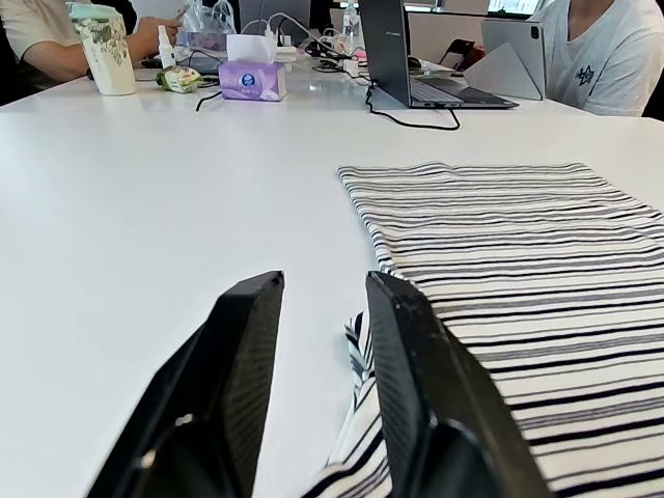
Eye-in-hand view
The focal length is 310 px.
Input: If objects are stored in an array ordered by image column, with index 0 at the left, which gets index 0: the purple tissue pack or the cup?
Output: the cup
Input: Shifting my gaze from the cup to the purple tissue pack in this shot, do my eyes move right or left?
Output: right
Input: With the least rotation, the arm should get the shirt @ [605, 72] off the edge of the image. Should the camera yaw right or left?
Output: left
